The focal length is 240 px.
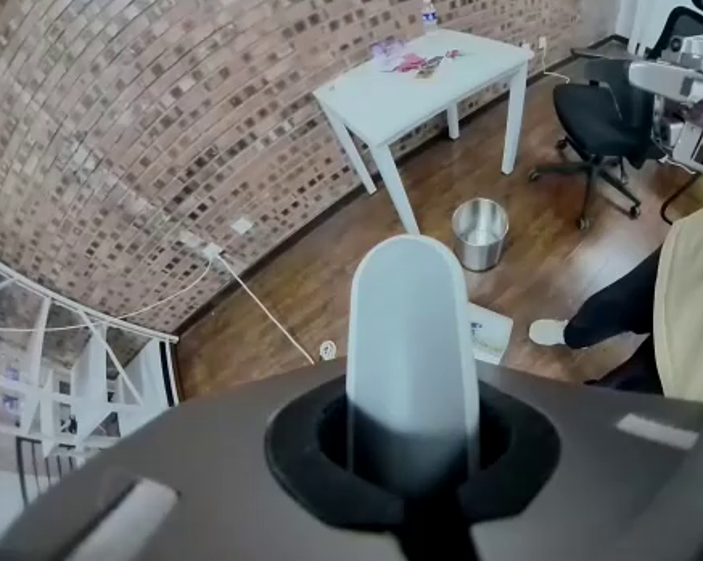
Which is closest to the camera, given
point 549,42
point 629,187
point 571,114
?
point 571,114

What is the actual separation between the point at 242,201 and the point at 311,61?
0.776 m

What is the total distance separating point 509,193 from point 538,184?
0.199 meters

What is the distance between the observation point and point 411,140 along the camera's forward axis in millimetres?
1362

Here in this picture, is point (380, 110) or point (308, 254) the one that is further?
point (308, 254)

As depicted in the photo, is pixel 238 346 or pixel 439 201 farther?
pixel 238 346

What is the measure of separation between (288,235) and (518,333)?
4.636ft

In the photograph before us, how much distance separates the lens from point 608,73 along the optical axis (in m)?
0.113

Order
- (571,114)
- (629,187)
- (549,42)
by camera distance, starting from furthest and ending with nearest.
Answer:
(549,42) → (629,187) → (571,114)

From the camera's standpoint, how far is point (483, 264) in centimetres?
101.3

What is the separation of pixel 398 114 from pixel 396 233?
0.768m

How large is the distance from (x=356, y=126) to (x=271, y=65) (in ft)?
1.718

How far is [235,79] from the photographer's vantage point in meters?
0.763

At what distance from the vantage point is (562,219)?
3.159 feet

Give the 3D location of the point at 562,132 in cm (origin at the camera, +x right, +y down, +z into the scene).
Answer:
(142.1, -97.6, 107.2)

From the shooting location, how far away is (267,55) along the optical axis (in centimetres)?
72.9

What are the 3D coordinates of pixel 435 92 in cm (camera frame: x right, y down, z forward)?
(25.6, -61.7, 61.9)

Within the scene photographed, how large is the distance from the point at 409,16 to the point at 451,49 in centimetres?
31.5

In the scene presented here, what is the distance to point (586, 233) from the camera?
88.4cm

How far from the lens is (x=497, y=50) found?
1.924 feet

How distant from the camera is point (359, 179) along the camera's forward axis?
4.772 feet

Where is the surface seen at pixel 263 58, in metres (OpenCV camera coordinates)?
(-0.408, -0.855, 0.733)

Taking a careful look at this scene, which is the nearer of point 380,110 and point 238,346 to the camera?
point 380,110
